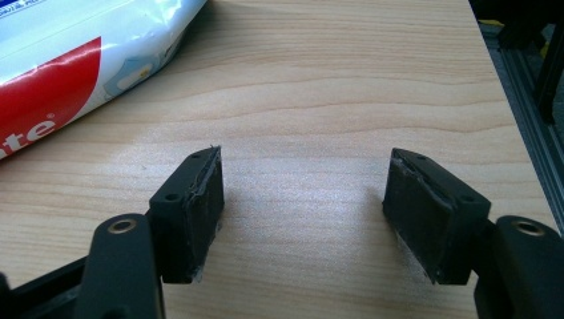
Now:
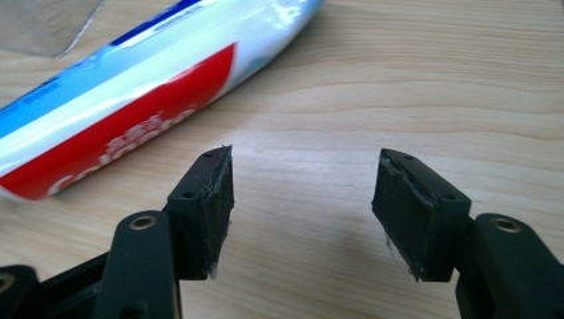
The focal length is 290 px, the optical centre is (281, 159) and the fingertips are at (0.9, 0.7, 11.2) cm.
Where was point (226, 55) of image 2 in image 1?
[89, 53]
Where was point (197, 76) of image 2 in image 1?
[49, 78]
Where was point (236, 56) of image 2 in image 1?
[101, 54]
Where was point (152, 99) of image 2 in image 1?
out of view
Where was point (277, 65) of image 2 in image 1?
[172, 70]
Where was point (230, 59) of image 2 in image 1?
[97, 58]
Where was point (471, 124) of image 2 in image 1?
[386, 120]
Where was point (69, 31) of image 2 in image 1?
out of view
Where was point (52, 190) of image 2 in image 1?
out of view
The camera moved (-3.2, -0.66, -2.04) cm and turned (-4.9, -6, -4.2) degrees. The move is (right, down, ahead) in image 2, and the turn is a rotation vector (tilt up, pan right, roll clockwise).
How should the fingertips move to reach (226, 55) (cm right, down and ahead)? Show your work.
Same point in image 1: (89, 53)
Lens distortion: small
Corrected for the turn = (89, 53) rotated by (4.9, 6, 4.2) degrees = (133, 19)
Shift in x = 133 - 226 = -93 px
Pixels from centre = 133 - 281 = -148 px
Depth = (focal length * move right - pixels from centre * move ahead) / shift = (290 * (-3.2) - (-148) * (-2.04)) / (-93) = (-928 - 301.92) / (-93) = -1229.92 / (-93) = 13.2 cm
Right of the camera = (x - centre x) * depth / focal length = (226 - 281) * 13.2 / 290 = -2.5 cm
Down from the camera = (y - centre y) * depth / focal length = (55 - 159) * 13.2 / 290 = -4.7 cm
Offset = (right, down, depth) - fingertips = (-2.5, -4.7, 13.2) - (0.9, 0.7, 11.2) = (-3.4, -5.4, 2.0) cm
If I closed now, would that point be between the fingertips? no
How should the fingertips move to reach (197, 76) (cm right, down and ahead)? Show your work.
Same point in image 1: (49, 78)
Lens distortion: small
Corrected for the turn = (49, 78) rotated by (4.9, 6, 4.2) degrees = (96, 42)
Shift in x = 96 - 197 = -101 px
Pixels from centre = 96 - 281 = -185 px
Depth = (focal length * move right - pixels from centre * move ahead) / shift = (290 * (-3.2) - (-185) * (-2.04)) / (-101) = (-928 - 377.4) / (-101) = -1305.4 / (-101) = 12.9 cm
Right of the camera = (x - centre x) * depth / focal length = (197 - 281) * 12.9 / 290 = -3.7 cm
Down from the camera = (y - centre y) * depth / focal length = (76 - 159) * 12.9 / 290 = -3.7 cm
Offset = (right, down, depth) - fingertips = (-3.7, -3.7, 12.9) - (0.9, 0.7, 11.2) = (-4.6, -4.4, 1.7) cm
If I closed now, would that point be between the fingertips? no
